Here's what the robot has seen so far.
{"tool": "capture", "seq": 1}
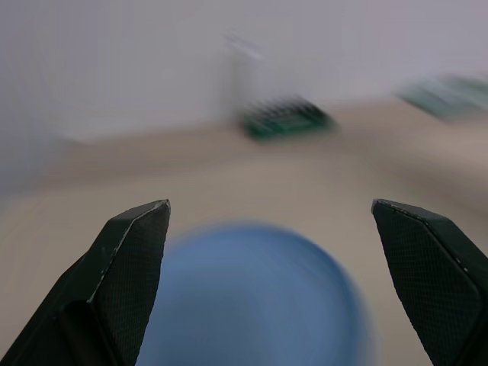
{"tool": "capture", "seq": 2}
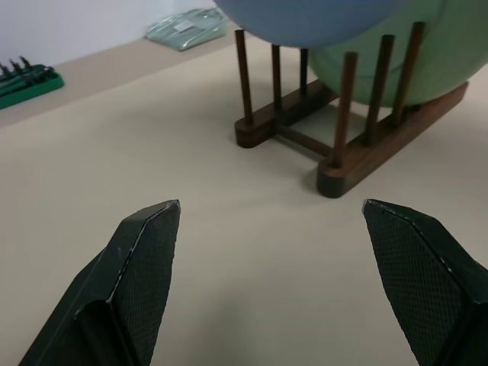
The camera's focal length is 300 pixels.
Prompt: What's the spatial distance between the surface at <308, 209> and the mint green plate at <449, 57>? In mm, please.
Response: Estimated: 139mm.

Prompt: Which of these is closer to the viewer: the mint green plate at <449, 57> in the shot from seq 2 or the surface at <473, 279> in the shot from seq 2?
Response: The surface at <473, 279> in the shot from seq 2 is nearer.

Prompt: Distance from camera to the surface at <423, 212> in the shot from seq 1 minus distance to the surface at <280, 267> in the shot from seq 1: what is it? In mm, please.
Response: That's about -198mm.

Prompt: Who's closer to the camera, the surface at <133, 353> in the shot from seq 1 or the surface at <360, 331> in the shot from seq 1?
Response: The surface at <133, 353> in the shot from seq 1 is nearer the lens.

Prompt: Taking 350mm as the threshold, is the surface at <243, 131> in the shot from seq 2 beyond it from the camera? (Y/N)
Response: N

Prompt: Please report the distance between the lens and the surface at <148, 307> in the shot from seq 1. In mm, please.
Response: Depth: 80mm.

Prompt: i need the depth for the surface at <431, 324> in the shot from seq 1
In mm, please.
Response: It's 71mm away.

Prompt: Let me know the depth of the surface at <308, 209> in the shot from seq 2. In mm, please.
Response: Looks like 207mm.

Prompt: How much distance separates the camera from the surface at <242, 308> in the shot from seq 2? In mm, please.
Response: Close to 132mm.

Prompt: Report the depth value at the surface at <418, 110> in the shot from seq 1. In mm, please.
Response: Looks like 580mm.

